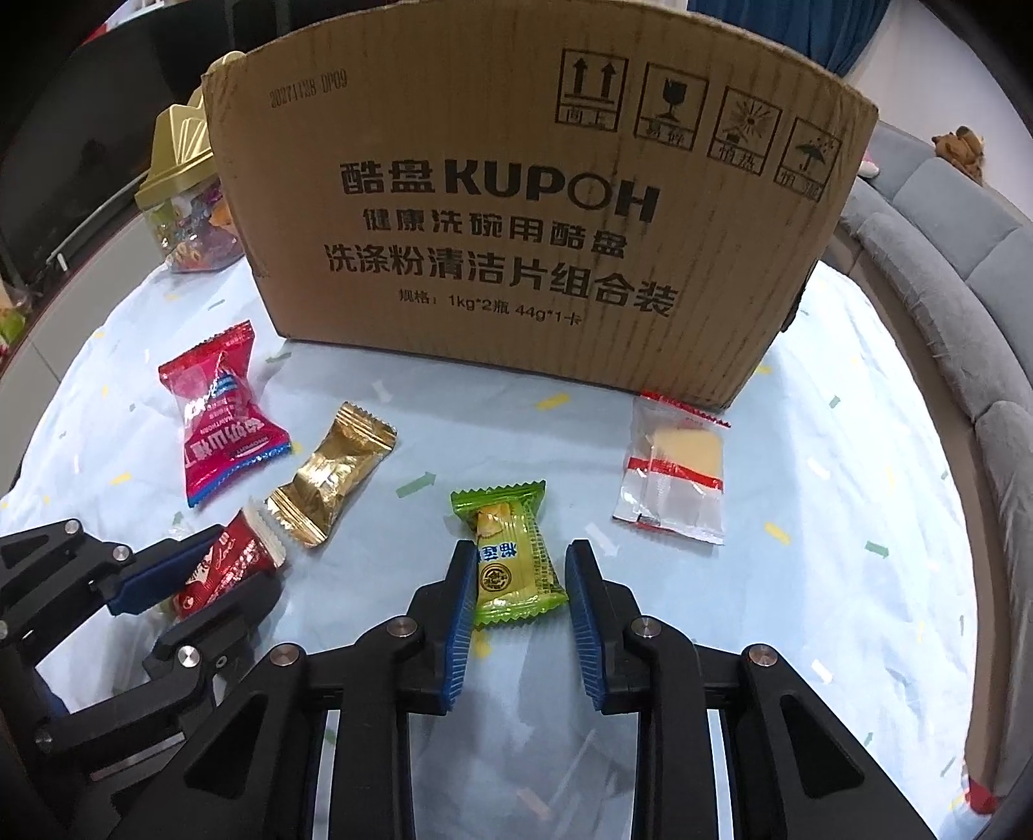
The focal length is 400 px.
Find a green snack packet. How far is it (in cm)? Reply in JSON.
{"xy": [518, 585], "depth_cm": 11.3}
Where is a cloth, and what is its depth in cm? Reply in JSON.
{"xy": [840, 564], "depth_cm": 12.8}
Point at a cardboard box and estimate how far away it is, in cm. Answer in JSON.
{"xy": [593, 190], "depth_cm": 9.8}
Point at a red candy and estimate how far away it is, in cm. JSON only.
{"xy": [227, 435], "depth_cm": 13.1}
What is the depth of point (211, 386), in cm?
12.8
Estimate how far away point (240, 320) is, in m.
0.194
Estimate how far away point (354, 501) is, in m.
0.138
